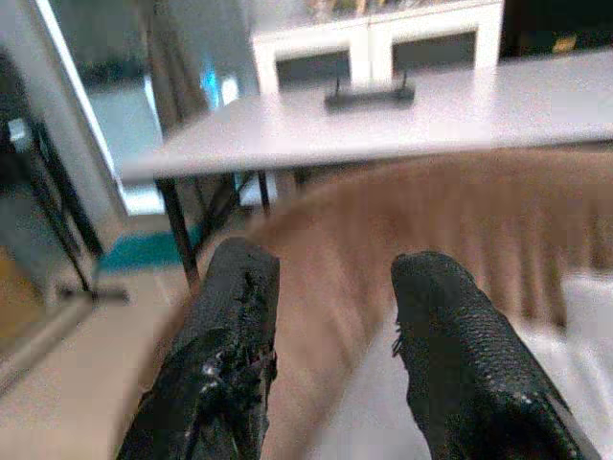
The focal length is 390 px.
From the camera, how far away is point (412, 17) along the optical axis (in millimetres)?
1029

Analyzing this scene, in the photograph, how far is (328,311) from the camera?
0.459 metres

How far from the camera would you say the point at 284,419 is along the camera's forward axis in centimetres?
42.6

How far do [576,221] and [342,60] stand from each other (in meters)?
0.853

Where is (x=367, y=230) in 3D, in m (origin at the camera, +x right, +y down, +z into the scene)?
(0.073, 0.002, 0.484)

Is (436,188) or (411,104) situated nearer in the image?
(436,188)

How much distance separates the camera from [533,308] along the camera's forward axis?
44.6cm

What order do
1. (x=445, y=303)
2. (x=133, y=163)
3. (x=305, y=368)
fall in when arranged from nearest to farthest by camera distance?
(x=445, y=303) < (x=305, y=368) < (x=133, y=163)

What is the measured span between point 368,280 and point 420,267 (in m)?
0.392

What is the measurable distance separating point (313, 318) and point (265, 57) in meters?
0.942

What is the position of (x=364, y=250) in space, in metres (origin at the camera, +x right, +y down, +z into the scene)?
(0.069, 0.027, 0.478)

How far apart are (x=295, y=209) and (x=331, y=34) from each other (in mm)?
771

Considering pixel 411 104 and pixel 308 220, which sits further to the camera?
pixel 411 104

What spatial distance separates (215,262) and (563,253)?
1.569 ft

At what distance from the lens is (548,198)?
1.489 feet

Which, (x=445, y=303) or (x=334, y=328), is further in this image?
(x=334, y=328)

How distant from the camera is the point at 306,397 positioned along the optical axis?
44.2cm

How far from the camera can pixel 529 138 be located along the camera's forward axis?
55.9cm

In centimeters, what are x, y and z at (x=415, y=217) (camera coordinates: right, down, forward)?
(13.2, -1.4, 48.2)

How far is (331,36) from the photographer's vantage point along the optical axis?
108.6 cm

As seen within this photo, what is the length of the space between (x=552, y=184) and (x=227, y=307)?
0.496m

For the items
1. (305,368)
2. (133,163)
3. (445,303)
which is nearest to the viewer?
(445,303)

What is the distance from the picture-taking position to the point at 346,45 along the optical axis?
1.093 meters
